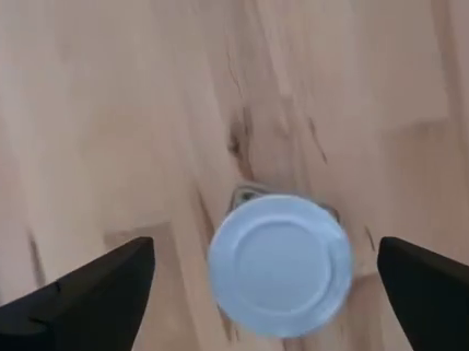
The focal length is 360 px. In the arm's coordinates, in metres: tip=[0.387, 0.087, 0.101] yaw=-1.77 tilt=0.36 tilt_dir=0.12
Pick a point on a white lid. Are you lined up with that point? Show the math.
White lid: pixel (279, 262)
Going straight down, the gripper lands at: (271, 255)
Gap right in the image: about 0.002 m
Gap up in the image: about -0.002 m
Image right, in the arm's axes = (cos(yaw), sin(yaw)) = (cos(-1.77), sin(-1.77)) = (-0.198, -0.980)
Image up, in the arm's axes = (-sin(yaw), cos(yaw)) = (0.980, -0.198)
Move = gap right * image right + gap up * image up = 0.002 * (-0.198, -0.980) + (-0.002) * (0.980, -0.198) = (-0.002, -0.002) m
New position = tip + move = (0.387, 0.087) + (-0.002, -0.002) = (0.385, 0.085) m
Length of the move = sqrt((-0.002)^2 + (-0.002)^2) = 0.003 m
Lined up (within 0.02 m)? 0.003 < 0.02, so yes
